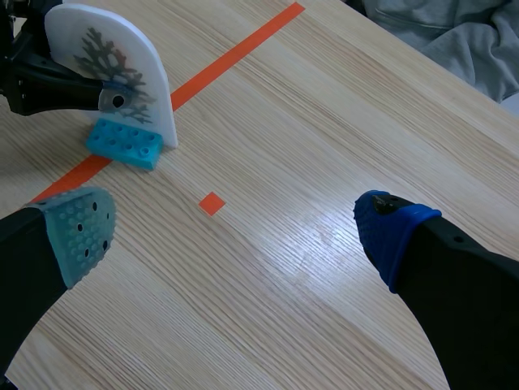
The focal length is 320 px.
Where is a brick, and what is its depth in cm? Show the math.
Position in the image: (124, 144)
Endpoints: (90, 133), (160, 154)
Apparent size = sqrt((160 - 90)^2 + (154 - 133)^2) = 73 px
Actual size: about 6.9 cm
Depth = focal length * actual size / apparent size = 320 * 6.9 / 73 = 30.2 cm
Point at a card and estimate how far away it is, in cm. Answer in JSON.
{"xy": [98, 36], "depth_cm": 22.7}
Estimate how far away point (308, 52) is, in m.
0.435
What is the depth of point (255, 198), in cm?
33.3
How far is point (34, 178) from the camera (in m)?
0.298
